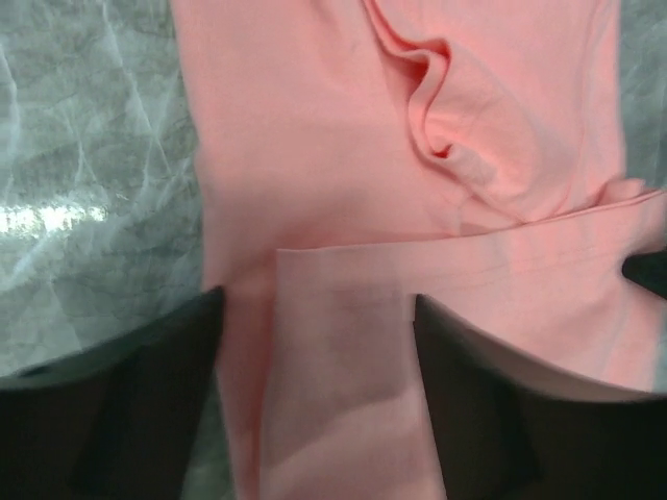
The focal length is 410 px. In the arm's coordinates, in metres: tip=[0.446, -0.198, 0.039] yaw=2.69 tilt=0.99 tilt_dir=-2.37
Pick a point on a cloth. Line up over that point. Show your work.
Cloth: at (397, 150)
Going straight down, the gripper lands at: (302, 298)
Offset right in the image ≈ 0.039 m
Offset up in the image ≈ 0.061 m
Image right, in the arm's axes = (cos(yaw), sin(yaw)) = (cos(2.69), sin(2.69)) = (-0.900, 0.436)
Image up, in the arm's axes = (-sin(yaw), cos(yaw)) = (-0.436, -0.900)
Move = offset right * image right + offset up * image up = 0.039 * (-0.900, 0.436) + 0.061 * (-0.436, -0.900) = (-0.062, -0.038) m
Goal = tip + move = (0.446, -0.198) + (-0.062, -0.038) = (0.384, -0.236) m
Length of the move = sqrt((-0.062)^2 + (-0.038)^2) = 0.073 m
Already lined up (within 0.02 m)? 0.073 >= 0.02, so no
